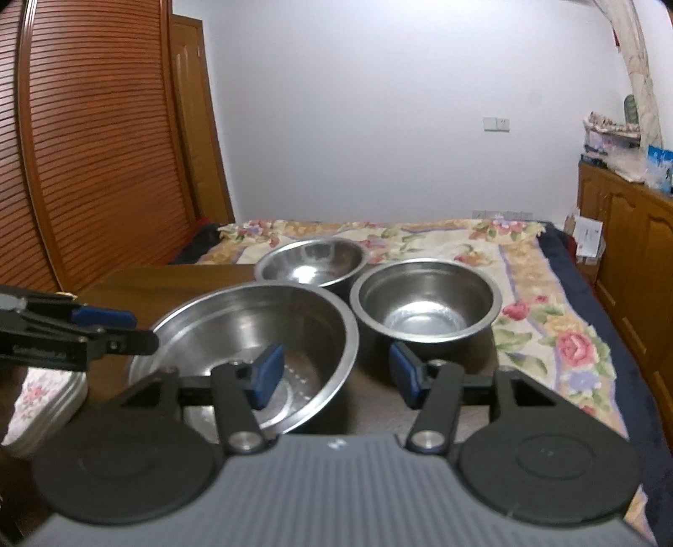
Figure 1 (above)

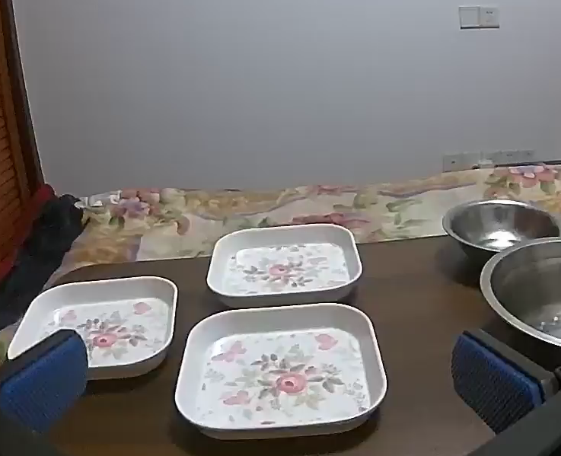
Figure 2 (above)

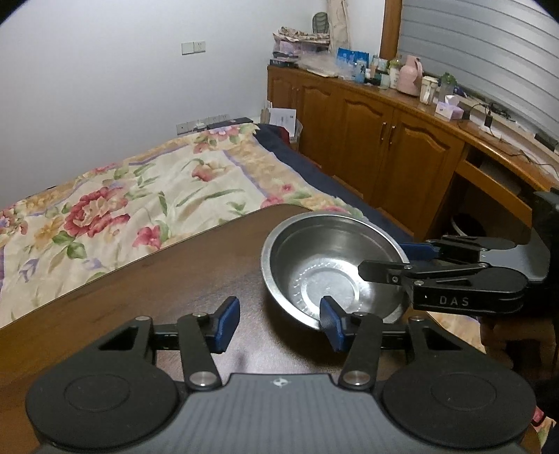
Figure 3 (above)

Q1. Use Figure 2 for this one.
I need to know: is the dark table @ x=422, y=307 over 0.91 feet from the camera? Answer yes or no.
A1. yes

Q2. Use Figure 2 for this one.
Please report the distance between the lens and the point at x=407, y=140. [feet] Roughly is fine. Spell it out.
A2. eight feet

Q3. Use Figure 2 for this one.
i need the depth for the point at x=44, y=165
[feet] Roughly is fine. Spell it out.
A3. eight feet

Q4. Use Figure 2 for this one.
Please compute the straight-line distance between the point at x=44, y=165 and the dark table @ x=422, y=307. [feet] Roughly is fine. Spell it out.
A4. seven feet

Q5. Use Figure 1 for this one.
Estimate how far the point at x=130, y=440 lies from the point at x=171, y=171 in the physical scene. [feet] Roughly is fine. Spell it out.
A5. five feet

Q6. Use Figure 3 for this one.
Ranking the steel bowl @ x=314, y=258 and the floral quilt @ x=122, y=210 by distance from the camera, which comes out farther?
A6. the floral quilt

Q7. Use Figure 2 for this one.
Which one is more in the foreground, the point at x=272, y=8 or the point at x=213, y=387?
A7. the point at x=213, y=387

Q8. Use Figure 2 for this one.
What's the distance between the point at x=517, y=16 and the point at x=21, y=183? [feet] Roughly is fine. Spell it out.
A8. six feet

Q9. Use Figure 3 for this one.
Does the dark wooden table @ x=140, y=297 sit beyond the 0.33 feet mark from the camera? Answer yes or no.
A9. yes

